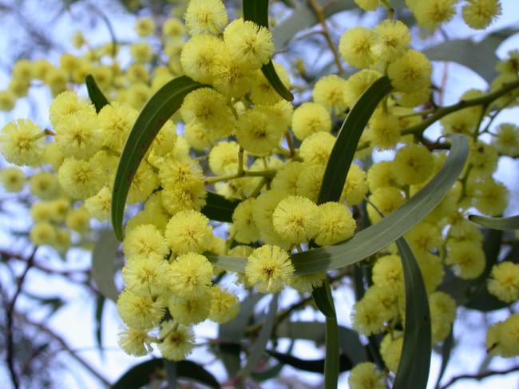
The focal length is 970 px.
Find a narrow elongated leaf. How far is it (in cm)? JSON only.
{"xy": [378, 230], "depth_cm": 26.0}
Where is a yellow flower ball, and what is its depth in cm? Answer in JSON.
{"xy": [269, 269], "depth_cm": 24.5}
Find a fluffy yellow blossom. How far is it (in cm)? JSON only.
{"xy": [249, 42], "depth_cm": 25.4}
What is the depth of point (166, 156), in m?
0.274
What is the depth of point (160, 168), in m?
0.265
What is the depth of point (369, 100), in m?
0.282
